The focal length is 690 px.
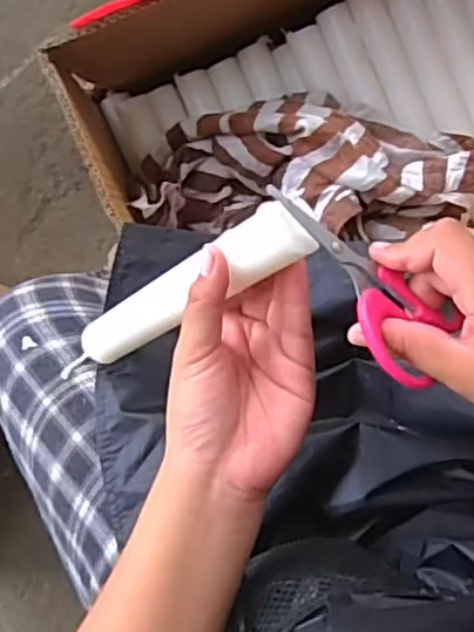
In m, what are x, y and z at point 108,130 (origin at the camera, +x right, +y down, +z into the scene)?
(-0.112, -0.165, 0.616)

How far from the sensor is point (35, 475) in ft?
1.643

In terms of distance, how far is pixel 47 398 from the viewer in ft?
1.616

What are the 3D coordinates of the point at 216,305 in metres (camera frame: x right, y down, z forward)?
(-0.009, -0.006, 0.341)

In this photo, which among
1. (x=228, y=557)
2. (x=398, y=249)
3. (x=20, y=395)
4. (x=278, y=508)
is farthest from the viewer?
(x=20, y=395)

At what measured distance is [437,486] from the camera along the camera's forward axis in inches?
16.74

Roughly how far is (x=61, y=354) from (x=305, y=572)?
9.03 inches

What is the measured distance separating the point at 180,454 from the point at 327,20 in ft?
1.276

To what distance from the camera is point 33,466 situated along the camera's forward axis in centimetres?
50.2

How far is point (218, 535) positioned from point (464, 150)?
0.364 m

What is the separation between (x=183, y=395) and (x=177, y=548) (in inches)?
2.86

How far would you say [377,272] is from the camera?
1.056 ft

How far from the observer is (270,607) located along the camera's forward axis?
0.359 metres

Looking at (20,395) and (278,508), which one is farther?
(20,395)

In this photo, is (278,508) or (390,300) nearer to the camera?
(390,300)

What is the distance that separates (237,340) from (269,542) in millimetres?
145

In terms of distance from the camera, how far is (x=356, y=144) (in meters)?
0.517

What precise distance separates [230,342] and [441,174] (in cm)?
25.4

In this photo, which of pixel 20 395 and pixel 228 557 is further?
pixel 20 395

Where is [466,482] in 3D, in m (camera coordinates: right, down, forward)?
(0.143, 0.103, 0.421)

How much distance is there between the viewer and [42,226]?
1.053m

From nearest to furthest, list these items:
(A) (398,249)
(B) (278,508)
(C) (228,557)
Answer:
(A) (398,249)
(C) (228,557)
(B) (278,508)

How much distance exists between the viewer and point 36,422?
1.629ft
